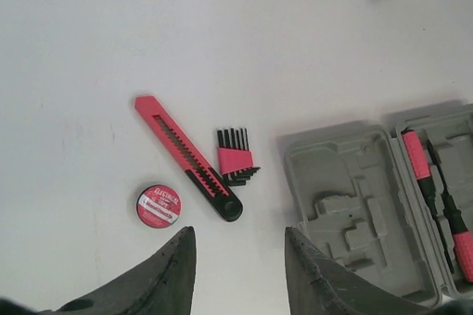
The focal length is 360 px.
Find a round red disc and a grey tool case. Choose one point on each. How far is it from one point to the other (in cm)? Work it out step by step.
Round red disc: at (159, 204), depth ≈ 35.1 cm
Grey tool case: at (364, 214), depth ≈ 37.9 cm
Offset across the image ≈ 21.0 cm
Depth offset = 37.9 - 35.1 = 2.8 cm
Distance = √(offset across the image² + depth offset²) = √(21.0² + 2.8²) = 21.2 cm
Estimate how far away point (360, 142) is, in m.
0.39
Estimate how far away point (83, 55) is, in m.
0.38
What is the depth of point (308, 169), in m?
0.38
